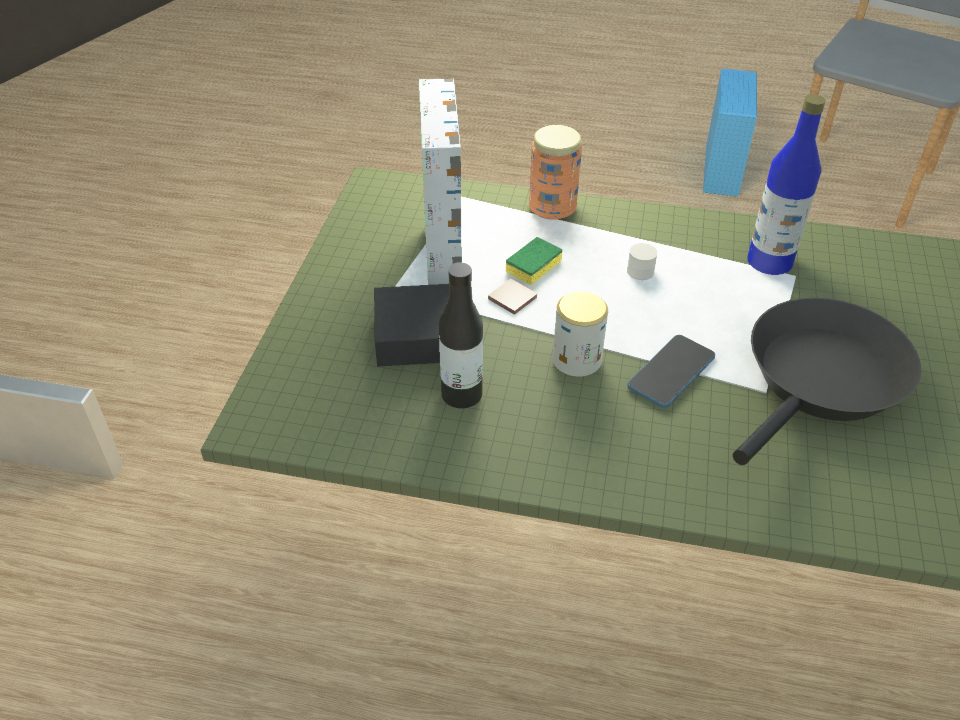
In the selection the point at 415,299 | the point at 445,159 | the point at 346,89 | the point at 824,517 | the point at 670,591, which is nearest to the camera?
the point at 824,517

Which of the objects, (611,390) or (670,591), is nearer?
(611,390)

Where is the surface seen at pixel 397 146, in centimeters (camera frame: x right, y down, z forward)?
(-30.0, -77.5, 341.6)

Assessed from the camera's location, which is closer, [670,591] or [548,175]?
[548,175]

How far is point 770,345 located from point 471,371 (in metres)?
0.476

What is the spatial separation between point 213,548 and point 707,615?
1.128 m

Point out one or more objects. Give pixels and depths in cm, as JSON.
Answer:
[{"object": "jar", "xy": [555, 172], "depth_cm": 159.7}, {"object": "box", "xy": [408, 323], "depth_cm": 139.9}]

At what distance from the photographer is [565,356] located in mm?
1372

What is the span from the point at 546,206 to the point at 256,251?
5.120ft

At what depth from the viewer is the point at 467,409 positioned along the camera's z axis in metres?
1.349

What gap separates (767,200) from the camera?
58.68 inches

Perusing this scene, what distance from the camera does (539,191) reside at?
1.636 meters

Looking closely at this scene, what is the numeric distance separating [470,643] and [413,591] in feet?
0.591

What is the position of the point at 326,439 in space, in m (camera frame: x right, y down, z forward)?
(-0.213, 0.111, 1.308)

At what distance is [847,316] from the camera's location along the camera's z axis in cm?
144.9

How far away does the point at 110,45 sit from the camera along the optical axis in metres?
3.971

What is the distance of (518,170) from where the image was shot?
10.851 ft

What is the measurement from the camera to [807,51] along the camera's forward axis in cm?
396.0
